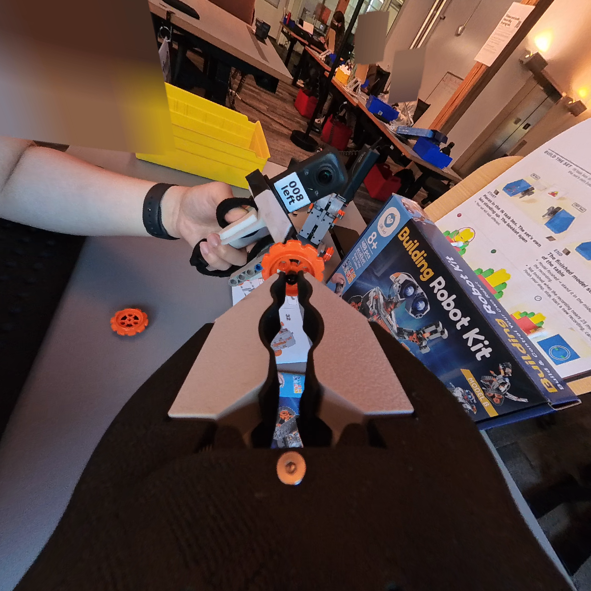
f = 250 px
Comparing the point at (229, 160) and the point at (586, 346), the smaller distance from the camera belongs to the point at (586, 346).
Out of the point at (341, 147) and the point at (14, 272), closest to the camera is the point at (14, 272).
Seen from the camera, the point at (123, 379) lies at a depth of 11.2 in.
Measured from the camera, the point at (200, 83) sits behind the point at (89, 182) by 56.7 in.
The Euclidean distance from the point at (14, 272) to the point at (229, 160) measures 17.3 in.
